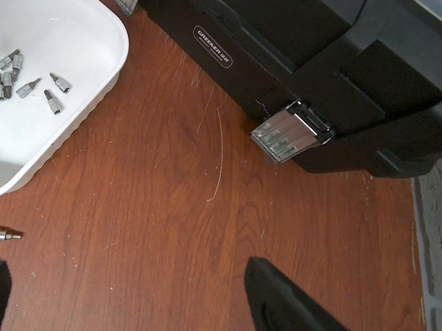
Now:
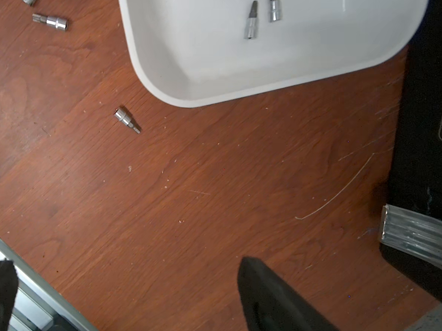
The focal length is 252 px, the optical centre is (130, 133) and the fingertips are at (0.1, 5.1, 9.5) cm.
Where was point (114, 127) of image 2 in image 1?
[0, 249]
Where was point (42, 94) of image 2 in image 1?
out of view
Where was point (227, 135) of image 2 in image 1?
[96, 182]
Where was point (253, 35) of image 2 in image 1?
[59, 107]
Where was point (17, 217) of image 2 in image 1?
out of view
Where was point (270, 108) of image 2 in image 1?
[112, 139]
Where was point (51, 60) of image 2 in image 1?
out of view
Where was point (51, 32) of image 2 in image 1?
out of view
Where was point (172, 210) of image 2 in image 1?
[96, 282]
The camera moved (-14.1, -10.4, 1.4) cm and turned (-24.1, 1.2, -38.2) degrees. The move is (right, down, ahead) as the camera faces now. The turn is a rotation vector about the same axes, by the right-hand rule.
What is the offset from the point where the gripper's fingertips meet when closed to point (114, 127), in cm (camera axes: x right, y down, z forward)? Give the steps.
Same point in image 1: (0, 249)
Lens distortion: small
With the camera's turn undone = (0, 249) rotated by (24.1, -1.2, 38.2) degrees = (-13, 41)
Disparity in x = -13 − 114 = -127 px
Pixels from centre = -13 − 130 = -143 px
Depth = (focal length × move right − pixels from centre × move ahead) ÷ disparity = (252 × (-14.1) − (-143) × 1.4) ÷ (-127) = (-3553.2 − (-200.2)) ÷ (-127) = -3353 ÷ (-127) = 26.4 cm
Right of the camera = (x − centre x) × depth ÷ focal length = (114 − 130) × 26.4 ÷ 252 = -1.7 cm
Down from the camera = (y − centre y) × depth ÷ focal length = (127 − 133) × 26.4 ÷ 252 = -0.6 cm
Offset = (right, down, depth) − fingertips = (-1.7, -0.6, 26.4) − (0.1, 5.1, 9.5) = (-1.8, -5.7, 16.9) cm
Is that point where the fingertips would close? no
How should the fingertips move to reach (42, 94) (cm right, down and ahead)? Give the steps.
Same point in image 1: out of view, so can't triangulate
Depth ≈ 25.6 cm
Right of the camera ≈ -8.9 cm
Down from the camera ≈ -3.7 cm
Offset = (right, down, depth) − fingertips = (-8.9, -3.7, 25.6) − (0.1, 5.1, 9.5) = (-9.0, -8.8, 16.1) cm
Is that point where the fingertips would close? no
